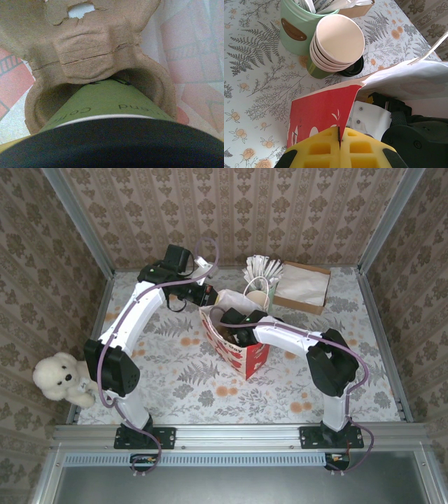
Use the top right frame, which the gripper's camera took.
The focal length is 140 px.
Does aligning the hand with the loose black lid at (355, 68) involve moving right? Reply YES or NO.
YES.

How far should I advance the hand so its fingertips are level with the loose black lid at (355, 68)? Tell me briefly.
Still 29.4 cm.

